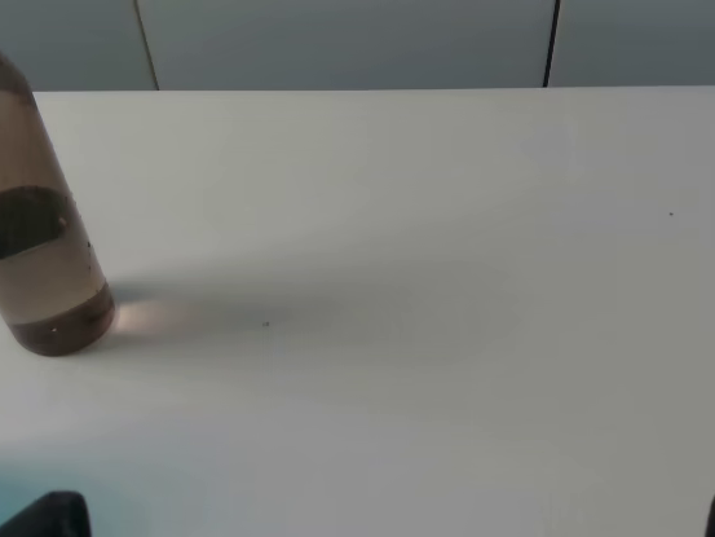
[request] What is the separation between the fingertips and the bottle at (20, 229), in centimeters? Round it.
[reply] Something like 35cm.
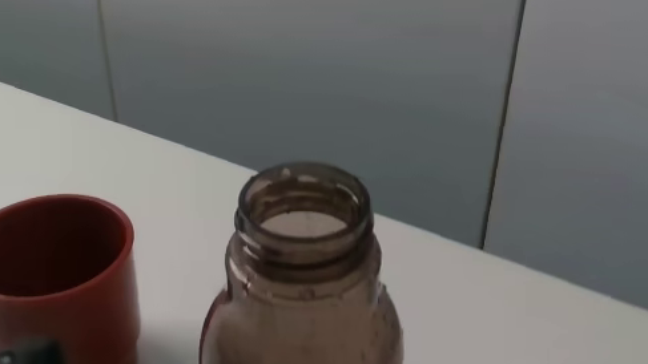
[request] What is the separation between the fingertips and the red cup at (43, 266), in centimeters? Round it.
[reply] Something like 37cm.
